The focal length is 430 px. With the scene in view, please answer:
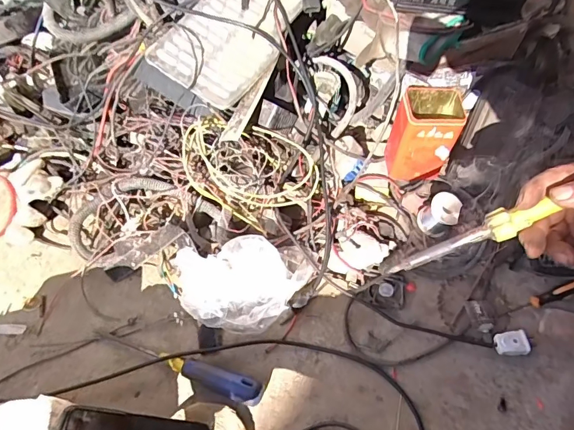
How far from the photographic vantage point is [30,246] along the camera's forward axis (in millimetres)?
714

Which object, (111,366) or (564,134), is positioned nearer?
(111,366)

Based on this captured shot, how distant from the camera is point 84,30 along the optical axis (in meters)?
0.793

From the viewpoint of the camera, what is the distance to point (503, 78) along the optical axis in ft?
2.207

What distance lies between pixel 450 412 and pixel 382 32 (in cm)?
52.6

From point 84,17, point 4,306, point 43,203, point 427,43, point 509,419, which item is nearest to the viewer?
point 509,419

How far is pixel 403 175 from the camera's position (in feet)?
2.271

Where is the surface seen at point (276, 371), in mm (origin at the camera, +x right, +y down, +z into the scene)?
(-11, 209, 564)

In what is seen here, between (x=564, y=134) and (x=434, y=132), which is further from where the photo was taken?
(x=564, y=134)

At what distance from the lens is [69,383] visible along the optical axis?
0.580 m

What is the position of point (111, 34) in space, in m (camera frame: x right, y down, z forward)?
(-0.296, -0.311, 0.799)

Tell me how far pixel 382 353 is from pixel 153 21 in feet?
1.997

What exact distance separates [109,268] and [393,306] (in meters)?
0.423

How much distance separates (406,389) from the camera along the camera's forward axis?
53.1 centimetres

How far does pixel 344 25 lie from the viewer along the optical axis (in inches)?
25.83

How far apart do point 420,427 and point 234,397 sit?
233 millimetres

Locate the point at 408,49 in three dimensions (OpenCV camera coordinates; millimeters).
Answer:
(173, -232, 594)

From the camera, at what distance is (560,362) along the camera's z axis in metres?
0.518

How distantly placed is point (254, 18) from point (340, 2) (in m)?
0.133

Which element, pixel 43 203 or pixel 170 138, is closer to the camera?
pixel 170 138

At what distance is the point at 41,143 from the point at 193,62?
361 mm

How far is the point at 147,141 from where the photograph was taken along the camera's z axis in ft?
2.107

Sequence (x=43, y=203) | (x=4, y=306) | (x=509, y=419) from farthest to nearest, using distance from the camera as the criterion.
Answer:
(x=43, y=203) > (x=4, y=306) > (x=509, y=419)
